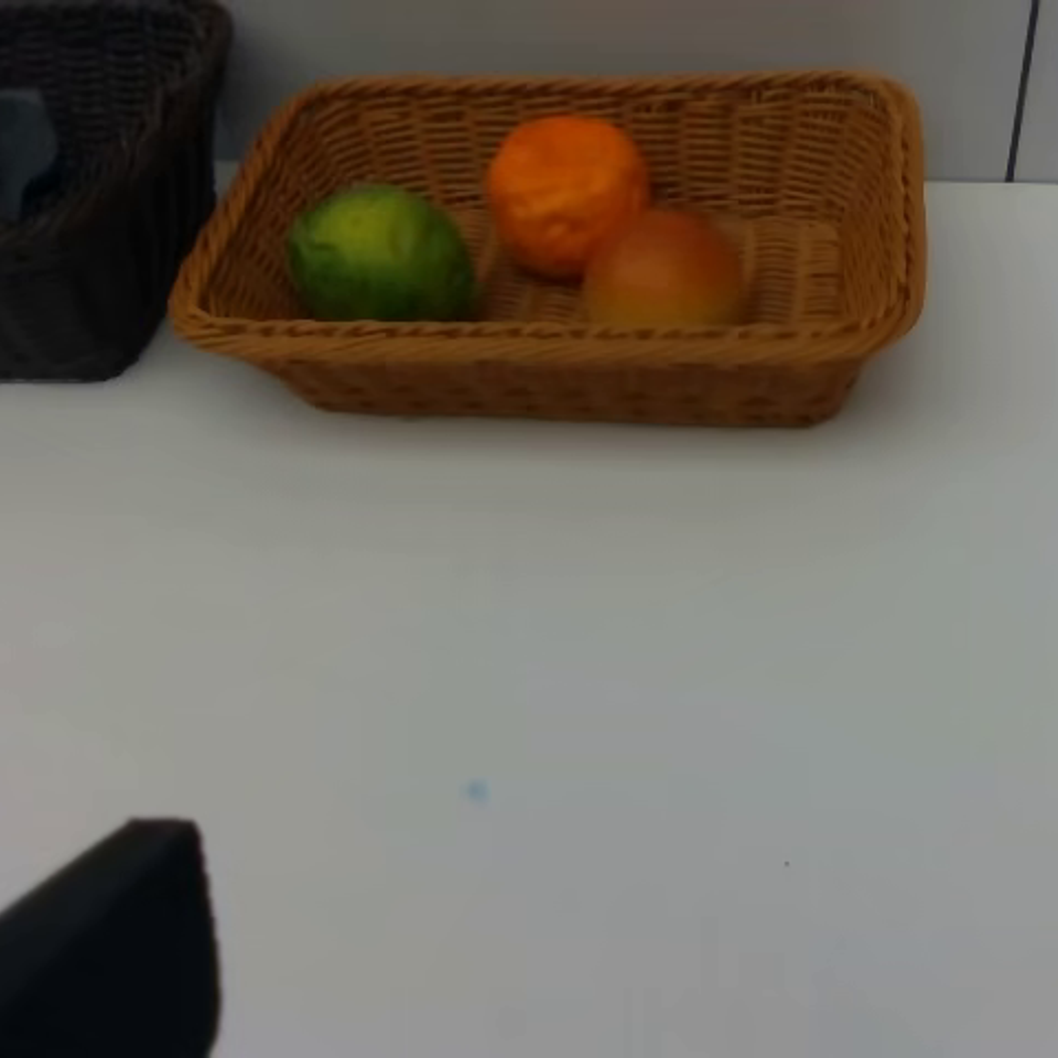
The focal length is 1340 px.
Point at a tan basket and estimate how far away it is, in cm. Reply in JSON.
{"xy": [803, 159], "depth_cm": 64.4}
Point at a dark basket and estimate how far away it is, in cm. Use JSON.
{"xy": [67, 285], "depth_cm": 55.5}
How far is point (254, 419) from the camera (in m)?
0.584
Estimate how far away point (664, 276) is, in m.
0.557
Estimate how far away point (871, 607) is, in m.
0.497
